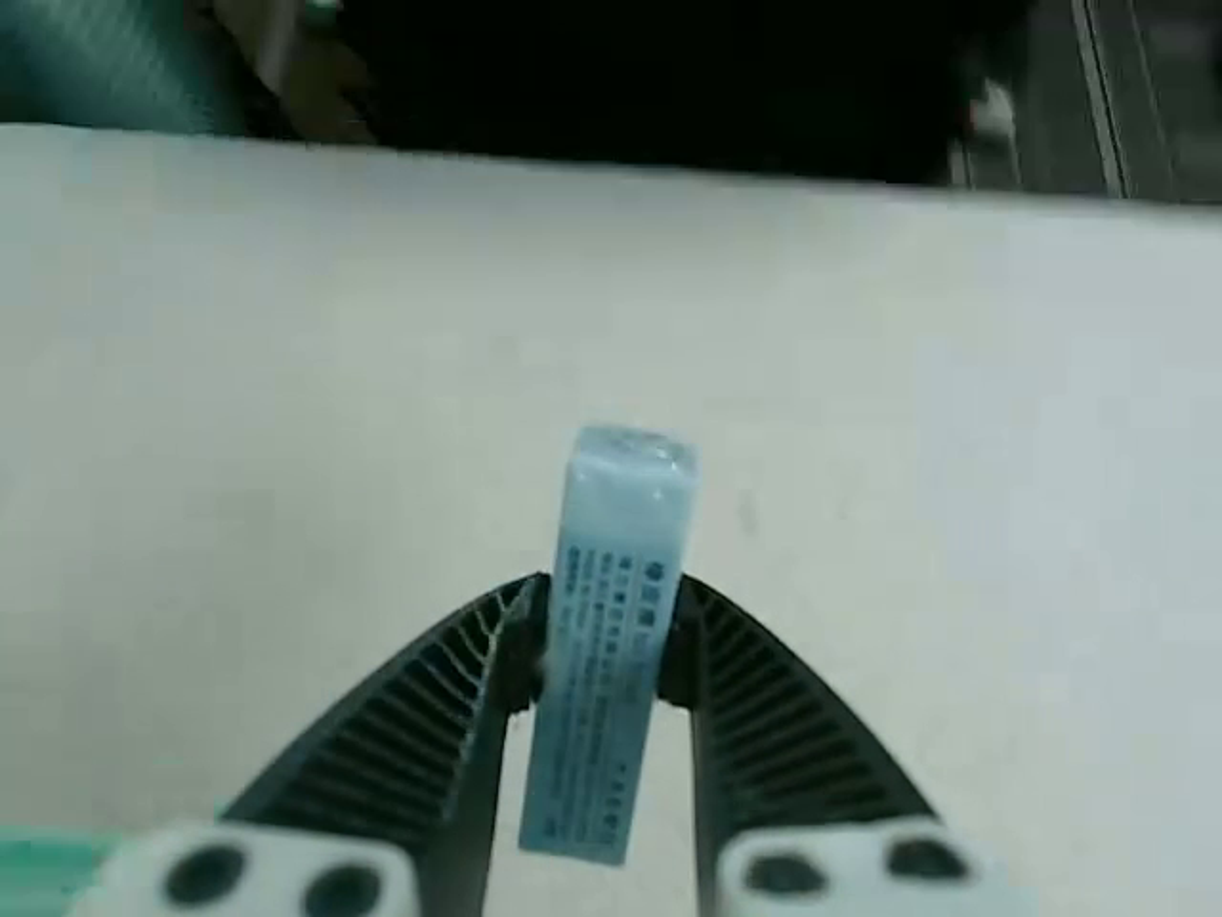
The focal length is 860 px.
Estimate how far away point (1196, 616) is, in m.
0.350
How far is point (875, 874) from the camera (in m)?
0.072
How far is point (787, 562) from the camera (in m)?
0.364
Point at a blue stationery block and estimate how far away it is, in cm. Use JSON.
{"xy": [611, 631], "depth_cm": 12.4}
